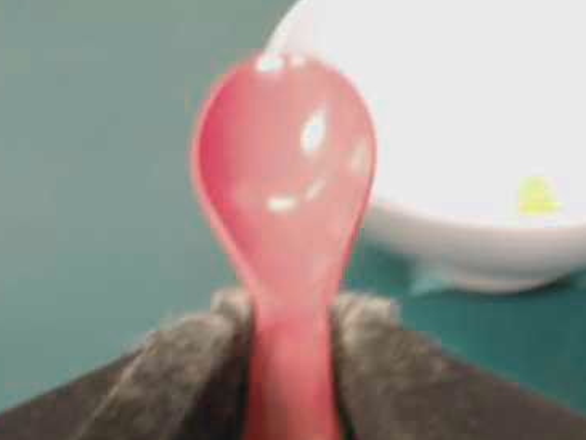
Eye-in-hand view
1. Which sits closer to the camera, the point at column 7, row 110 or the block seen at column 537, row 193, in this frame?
the block seen at column 537, row 193
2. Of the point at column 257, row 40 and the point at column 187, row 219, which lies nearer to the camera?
the point at column 187, row 219
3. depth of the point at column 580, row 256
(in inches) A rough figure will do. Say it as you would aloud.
eleven inches
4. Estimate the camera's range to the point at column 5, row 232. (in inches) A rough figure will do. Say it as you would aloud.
fifteen inches
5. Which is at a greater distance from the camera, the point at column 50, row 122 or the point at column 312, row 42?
the point at column 50, row 122
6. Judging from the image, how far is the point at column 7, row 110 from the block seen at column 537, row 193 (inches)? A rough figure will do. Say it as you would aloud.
nine inches
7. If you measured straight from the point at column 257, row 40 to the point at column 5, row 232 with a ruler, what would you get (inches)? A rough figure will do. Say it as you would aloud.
six inches
